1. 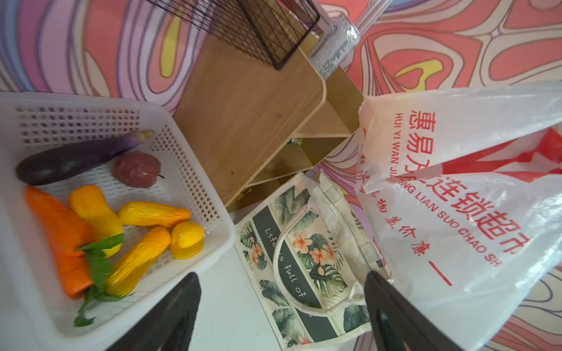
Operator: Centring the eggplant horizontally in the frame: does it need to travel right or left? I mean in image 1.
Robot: right
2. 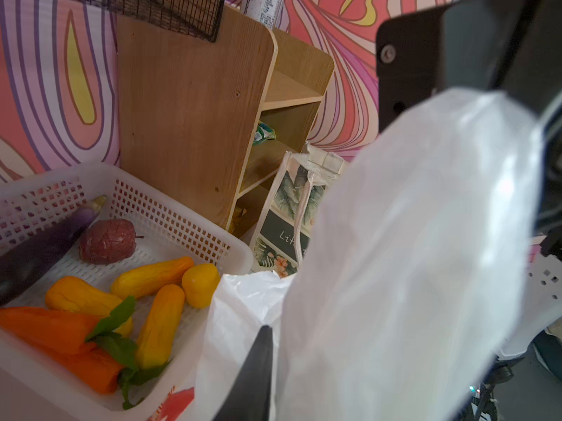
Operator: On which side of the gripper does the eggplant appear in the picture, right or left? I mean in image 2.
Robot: left
